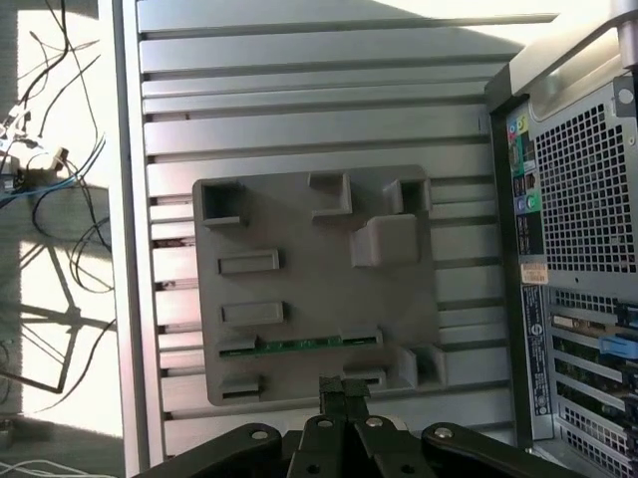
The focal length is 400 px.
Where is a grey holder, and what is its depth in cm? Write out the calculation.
Pixel: (298, 213)
Edge pixels: (199, 293), (435, 275)
Span in pixels = √((435 − 199)² + (293 − 275)²) = 237 px
Actual span ≈ 21.8 cm
Distance = focal length × actual span / span in pixels = 400 × 21.8 / 237 = 36.8 cm
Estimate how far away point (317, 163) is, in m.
0.373
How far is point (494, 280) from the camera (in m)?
0.377
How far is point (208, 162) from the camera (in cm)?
36.9
